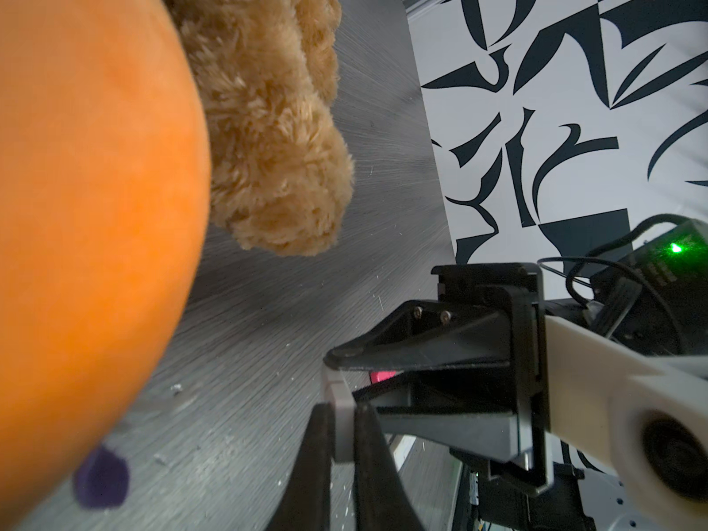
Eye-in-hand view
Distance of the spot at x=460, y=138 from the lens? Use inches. Around 25.8 inches.
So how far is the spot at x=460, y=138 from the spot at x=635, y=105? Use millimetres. Around 282 millimetres.
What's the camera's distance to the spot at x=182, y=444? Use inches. Around 4.8 inches.
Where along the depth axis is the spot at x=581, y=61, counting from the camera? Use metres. Around 0.547 metres.
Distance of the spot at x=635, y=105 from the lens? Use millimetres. Around 529 millimetres.
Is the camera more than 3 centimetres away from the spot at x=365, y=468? Yes.
